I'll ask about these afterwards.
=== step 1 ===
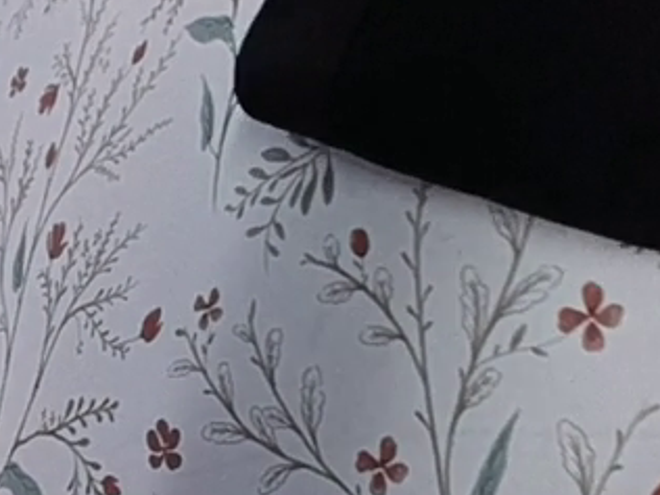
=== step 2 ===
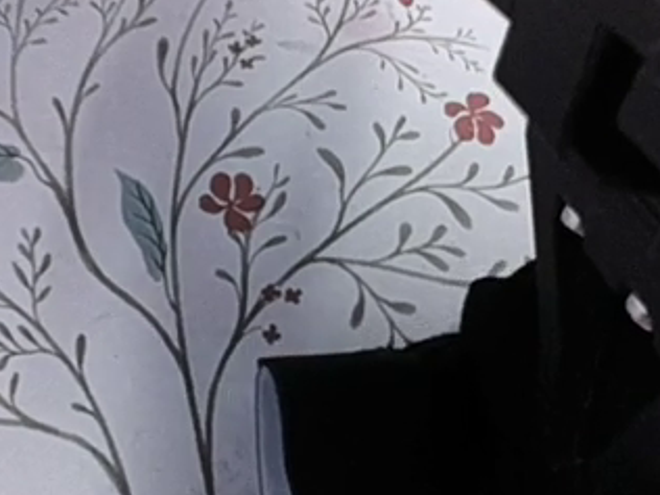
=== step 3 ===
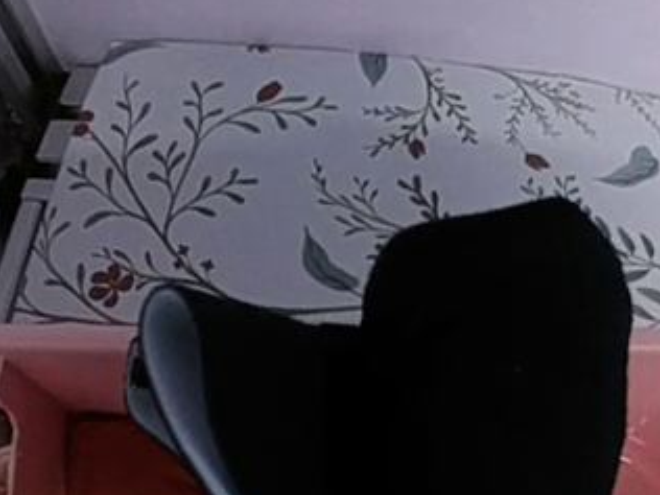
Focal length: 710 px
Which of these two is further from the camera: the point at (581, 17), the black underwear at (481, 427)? the point at (581, 17)
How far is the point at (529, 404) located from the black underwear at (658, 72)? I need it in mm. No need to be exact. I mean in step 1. 77 millimeters
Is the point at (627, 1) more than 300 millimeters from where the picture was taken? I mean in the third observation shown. no
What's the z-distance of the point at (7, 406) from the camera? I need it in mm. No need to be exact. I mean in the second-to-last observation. 134 millimeters
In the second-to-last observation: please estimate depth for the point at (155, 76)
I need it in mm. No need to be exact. 178 millimeters
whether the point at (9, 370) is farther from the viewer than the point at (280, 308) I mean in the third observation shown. no
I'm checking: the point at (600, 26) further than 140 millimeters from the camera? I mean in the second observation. no
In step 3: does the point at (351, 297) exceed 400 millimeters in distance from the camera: no
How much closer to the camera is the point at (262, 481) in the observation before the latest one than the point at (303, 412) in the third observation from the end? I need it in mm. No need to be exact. 61 millimeters
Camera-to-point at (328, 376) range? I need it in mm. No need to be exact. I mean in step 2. 122 millimeters
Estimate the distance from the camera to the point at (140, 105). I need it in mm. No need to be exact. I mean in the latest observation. 270 millimeters
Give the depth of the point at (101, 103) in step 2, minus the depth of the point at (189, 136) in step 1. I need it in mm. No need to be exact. -67 millimeters
